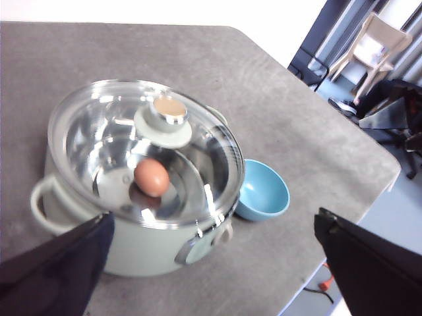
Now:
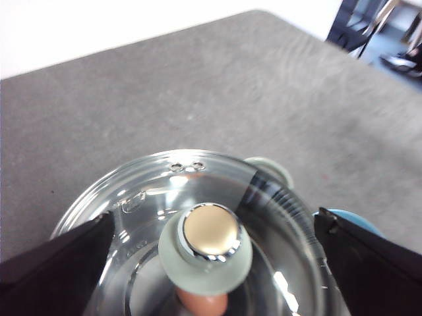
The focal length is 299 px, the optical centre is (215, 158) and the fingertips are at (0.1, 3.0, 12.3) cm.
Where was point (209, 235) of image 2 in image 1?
[168, 110]
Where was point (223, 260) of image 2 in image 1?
[173, 123]
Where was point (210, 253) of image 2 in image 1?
[167, 116]
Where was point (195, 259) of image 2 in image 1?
[157, 120]
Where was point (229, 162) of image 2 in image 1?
[187, 98]
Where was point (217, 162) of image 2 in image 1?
[178, 96]
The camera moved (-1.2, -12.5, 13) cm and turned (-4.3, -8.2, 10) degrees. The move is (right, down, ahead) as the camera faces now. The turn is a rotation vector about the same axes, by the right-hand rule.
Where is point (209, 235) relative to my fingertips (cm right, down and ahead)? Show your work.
Same point in image 1: (168, 110)
Lens distortion: small
Corrected for the turn = (168, 110) rotated by (4.3, 8.2, -10) degrees = (201, 93)
Parallax in y = 93 - 235 = -142 px
Pixels from centre = 93 - 158 = -65 px
Depth = (focal length × move down - pixels from centre × move ahead) / parallax = (299 × (-12.5) - (-65) × 13) / (-142) = (-3737.5 - (-845)) / (-142) = -2892.5 / (-142) = 20.4 cm
Right of the camera = (x - centre x) × depth / focal length = (209 - 215) × 20.4 / 299 = -0.4 cm
Down from the camera = (y - centre y) × depth / focal length = (235 - 158) × 20.4 / 299 = 5.3 cm
From the fingertips = (right, down, depth) - fingertips = (-0.4, 5.3, 20.4) - (0.1, 3.0, 12.3) = (-0.5, 2.3, 8.1) cm
Between the fingers? no
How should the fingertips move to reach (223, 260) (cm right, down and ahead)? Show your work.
Same point in image 1: (173, 123)
Lens distortion: small
Corrected for the turn = (173, 123) rotated by (4.3, 8.2, -10) degrees = (208, 105)
Parallax in y = 105 - 260 = -155 px
Pixels from centre = 105 - 158 = -53 px
Depth = (focal length × move down - pixels from centre × move ahead) / parallax = (299 × (-12.5) - (-53) × 13) / (-155) = (-3737.5 - (-689)) / (-155) = -3048.5 / (-155) = 19.7 cm
Right of the camera = (x - centre x) × depth / focal length = (223 - 215) × 19.7 / 299 = 0.5 cm
Down from the camera = (y - centre y) × depth / focal length = (260 - 158) × 19.7 / 299 = 6.7 cm
From the fingertips = (right, down, depth) - fingertips = (0.5, 6.7, 19.7) - (0.1, 3.0, 12.3) = (0.4, 3.7, 7.4) cm
Between the fingers? no
